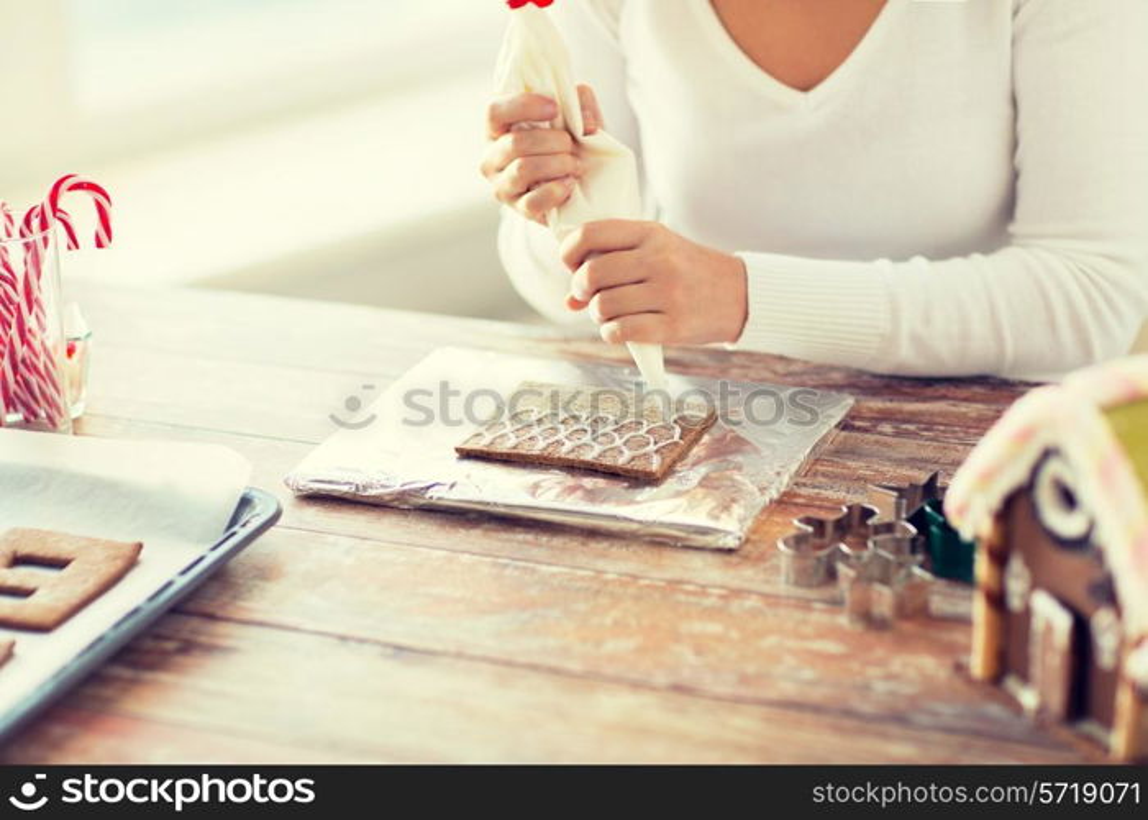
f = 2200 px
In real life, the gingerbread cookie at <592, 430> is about 0.14m long.
